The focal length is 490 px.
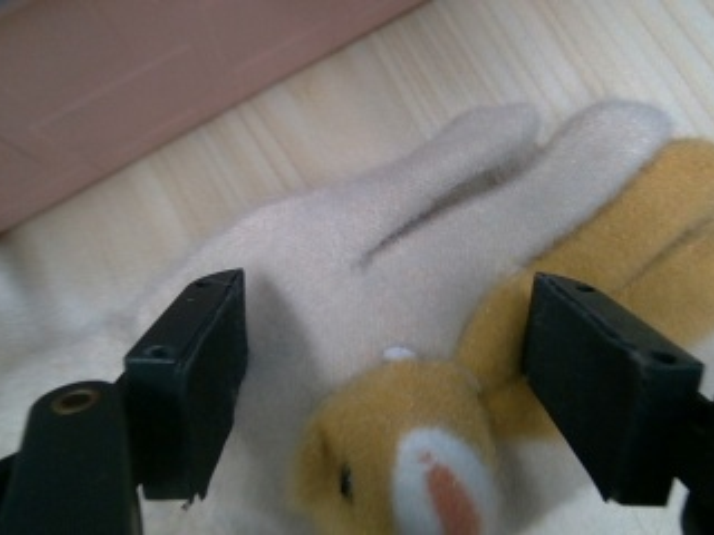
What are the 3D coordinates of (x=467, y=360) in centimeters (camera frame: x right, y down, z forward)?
(2.2, 1.9, 9.8)

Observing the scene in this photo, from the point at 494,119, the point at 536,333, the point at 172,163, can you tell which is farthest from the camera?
the point at 172,163

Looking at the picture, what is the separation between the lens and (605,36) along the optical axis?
0.160m

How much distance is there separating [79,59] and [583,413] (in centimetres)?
11.0

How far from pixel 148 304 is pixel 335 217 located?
0.052 metres

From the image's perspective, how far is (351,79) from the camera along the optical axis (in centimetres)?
15.3

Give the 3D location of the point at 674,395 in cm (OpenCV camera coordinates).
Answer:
(4.3, 1.7, 6.7)

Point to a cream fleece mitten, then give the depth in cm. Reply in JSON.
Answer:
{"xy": [369, 244], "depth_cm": 10.7}

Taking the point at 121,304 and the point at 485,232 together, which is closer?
the point at 485,232

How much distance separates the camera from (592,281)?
0.338 ft

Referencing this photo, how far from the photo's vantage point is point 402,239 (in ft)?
0.356

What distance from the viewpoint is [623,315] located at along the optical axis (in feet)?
0.263

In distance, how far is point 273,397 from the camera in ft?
0.330

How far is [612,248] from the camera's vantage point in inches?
4.11

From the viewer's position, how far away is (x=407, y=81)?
0.504ft

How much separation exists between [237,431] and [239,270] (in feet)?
0.110

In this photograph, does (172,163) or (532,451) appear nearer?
(532,451)

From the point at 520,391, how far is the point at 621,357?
0.031 meters
